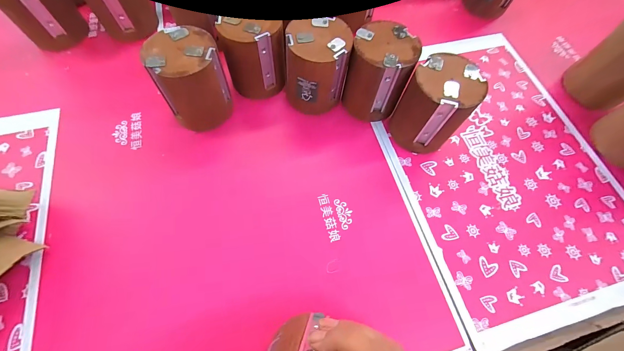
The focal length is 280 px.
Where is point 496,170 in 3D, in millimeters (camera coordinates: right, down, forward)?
(245, -7, 368)

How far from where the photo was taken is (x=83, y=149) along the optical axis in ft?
1.164

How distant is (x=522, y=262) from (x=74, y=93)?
2.052 ft

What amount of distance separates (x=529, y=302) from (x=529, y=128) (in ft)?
0.776

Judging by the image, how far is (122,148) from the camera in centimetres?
35.9

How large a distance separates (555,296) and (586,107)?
294 millimetres

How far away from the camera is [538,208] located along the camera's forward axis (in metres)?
0.347

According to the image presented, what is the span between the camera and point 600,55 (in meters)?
0.382

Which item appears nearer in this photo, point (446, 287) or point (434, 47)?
point (446, 287)

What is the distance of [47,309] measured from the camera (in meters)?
0.283

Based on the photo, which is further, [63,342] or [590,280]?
[590,280]

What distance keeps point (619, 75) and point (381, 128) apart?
0.318 metres

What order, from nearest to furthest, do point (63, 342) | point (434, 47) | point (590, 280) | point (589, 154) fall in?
point (63, 342) → point (590, 280) → point (589, 154) → point (434, 47)

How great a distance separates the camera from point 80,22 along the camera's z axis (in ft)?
1.376

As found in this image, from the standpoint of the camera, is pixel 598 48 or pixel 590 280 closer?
pixel 590 280

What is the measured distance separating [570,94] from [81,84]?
73.0 centimetres

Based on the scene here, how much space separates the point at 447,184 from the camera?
359 millimetres

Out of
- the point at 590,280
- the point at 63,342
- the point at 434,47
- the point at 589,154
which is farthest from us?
the point at 434,47

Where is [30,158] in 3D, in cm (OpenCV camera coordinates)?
(-35.0, -2.1, 34.6)

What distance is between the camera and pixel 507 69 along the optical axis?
44.3cm

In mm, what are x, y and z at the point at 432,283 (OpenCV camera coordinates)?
(134, 120, 311)

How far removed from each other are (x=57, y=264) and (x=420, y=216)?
412 millimetres

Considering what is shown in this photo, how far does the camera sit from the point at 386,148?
0.378m
